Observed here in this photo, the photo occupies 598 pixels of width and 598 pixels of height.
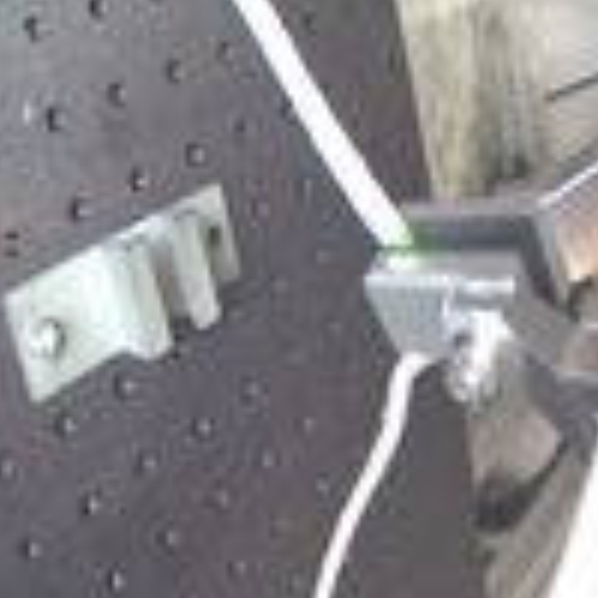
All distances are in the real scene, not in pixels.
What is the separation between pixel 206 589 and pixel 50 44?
0.164 metres

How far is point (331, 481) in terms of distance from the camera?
11.15 inches

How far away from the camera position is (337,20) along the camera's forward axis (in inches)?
10.87

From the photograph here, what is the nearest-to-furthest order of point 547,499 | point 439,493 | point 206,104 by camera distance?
point 206,104 < point 439,493 < point 547,499

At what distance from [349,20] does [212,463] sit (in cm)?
15.9

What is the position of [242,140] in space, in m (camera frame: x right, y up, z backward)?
(-0.022, 0.047, -0.249)

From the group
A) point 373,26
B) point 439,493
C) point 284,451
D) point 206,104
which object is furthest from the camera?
point 439,493

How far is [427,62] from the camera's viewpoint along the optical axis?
0.506 m

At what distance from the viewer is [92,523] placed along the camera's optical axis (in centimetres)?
21.1

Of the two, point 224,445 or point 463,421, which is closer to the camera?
point 224,445

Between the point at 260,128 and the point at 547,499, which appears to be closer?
the point at 260,128

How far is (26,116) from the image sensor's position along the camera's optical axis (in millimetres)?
191

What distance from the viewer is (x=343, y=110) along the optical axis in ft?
0.919

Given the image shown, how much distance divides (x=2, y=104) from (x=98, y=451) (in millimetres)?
94

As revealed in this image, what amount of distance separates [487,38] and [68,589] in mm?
500

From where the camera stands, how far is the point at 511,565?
0.454 meters

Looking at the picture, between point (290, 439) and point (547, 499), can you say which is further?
point (547, 499)

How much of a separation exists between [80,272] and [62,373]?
26 millimetres

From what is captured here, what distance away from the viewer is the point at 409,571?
323 mm

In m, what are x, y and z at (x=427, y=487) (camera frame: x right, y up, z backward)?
(0.069, -0.075, -0.329)

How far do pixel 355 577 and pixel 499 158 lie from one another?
0.374 meters

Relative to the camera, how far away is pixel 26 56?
18.9 cm

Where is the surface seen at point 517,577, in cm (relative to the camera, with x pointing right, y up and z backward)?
(16.4, -15.6, -44.5)
